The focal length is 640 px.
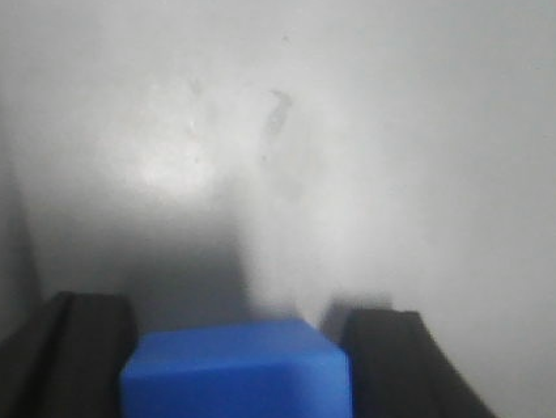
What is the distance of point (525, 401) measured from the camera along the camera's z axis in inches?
5.76

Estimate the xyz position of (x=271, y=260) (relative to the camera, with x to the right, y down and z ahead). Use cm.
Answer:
(-0.1, 1.1, 13.4)

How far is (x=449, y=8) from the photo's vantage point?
0.141 meters

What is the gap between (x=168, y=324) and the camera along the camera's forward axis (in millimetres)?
129

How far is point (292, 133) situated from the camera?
0.442ft

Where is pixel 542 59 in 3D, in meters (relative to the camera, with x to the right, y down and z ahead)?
(0.056, -0.032, 0.145)

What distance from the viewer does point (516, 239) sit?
144mm

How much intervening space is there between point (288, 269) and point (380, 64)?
47 mm

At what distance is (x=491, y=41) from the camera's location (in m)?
0.143

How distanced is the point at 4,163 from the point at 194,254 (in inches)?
1.64

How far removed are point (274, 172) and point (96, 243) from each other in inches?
1.53

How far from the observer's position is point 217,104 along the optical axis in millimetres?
132

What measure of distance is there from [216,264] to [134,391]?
4.4 centimetres

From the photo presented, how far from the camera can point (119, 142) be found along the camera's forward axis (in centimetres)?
12.8

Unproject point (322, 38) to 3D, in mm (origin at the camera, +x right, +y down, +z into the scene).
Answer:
(9, -35, 136)

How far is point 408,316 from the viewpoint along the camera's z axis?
0.365ft

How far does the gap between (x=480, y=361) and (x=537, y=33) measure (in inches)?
2.81

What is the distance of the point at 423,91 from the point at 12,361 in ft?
0.320
